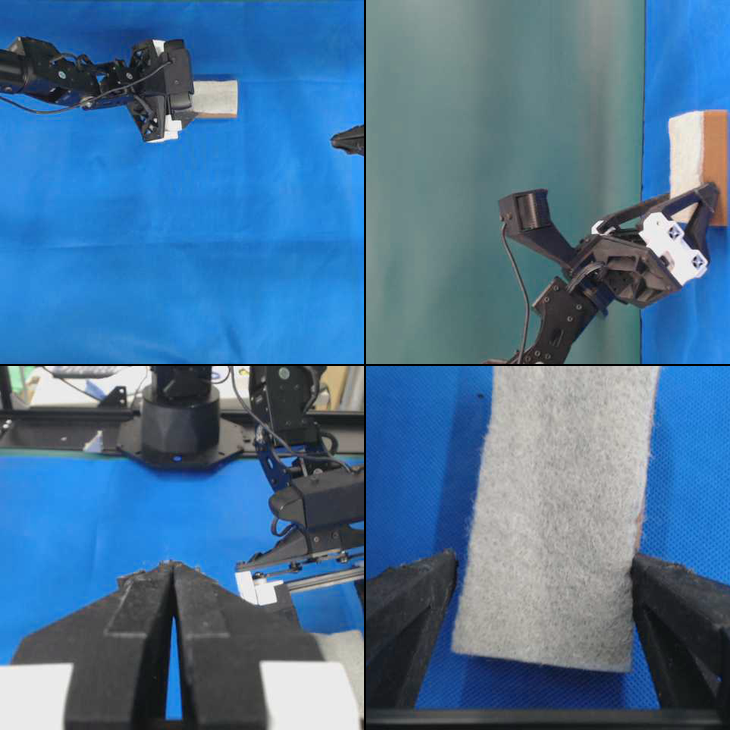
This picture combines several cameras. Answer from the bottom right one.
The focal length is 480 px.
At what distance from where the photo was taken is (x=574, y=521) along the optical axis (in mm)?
141

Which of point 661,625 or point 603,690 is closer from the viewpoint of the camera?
point 661,625

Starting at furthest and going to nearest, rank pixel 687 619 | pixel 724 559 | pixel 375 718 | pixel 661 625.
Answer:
pixel 724 559 → pixel 661 625 → pixel 687 619 → pixel 375 718

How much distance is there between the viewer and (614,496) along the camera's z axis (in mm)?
140

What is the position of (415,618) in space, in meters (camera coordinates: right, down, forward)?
(-0.038, 0.020, 0.138)

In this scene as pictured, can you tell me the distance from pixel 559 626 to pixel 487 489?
0.047m

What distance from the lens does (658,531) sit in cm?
17.7

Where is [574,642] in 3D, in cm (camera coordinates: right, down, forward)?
(0.8, 2.8, 14.5)

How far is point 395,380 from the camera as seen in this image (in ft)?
0.649

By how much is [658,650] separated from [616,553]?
0.097 feet

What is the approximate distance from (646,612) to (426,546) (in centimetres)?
8.9

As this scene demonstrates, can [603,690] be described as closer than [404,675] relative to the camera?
No

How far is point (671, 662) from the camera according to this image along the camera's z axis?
0.131 m

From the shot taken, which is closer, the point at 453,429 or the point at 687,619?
the point at 687,619

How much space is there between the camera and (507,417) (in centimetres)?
14.9

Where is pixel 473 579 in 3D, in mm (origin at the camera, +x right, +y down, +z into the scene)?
(-23, 10, 147)

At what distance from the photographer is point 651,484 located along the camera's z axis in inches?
7.15

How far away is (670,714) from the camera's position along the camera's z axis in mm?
88

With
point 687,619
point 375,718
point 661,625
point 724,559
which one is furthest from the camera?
point 724,559

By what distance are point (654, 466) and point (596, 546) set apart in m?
0.057

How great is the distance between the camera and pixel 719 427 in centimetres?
17.8

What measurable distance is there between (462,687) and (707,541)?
106 millimetres

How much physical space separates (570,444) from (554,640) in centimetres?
5.9
